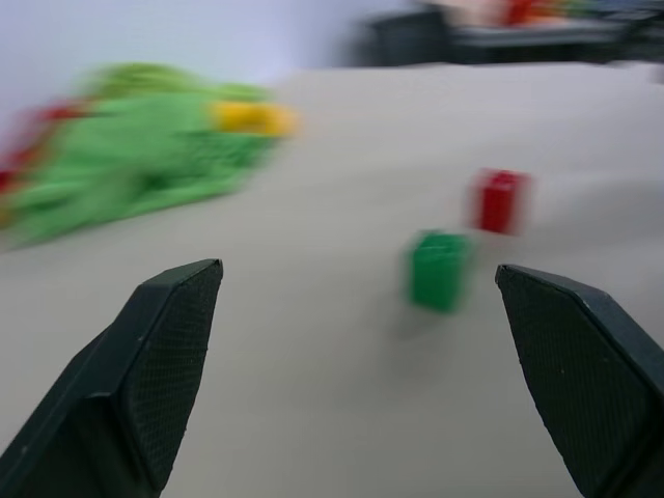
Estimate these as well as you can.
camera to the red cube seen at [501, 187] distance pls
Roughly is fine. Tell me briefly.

Approximately 304 mm.

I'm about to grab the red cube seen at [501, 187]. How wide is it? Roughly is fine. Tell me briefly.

32 mm or so.

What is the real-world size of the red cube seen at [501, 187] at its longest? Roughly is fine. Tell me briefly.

around 48 mm

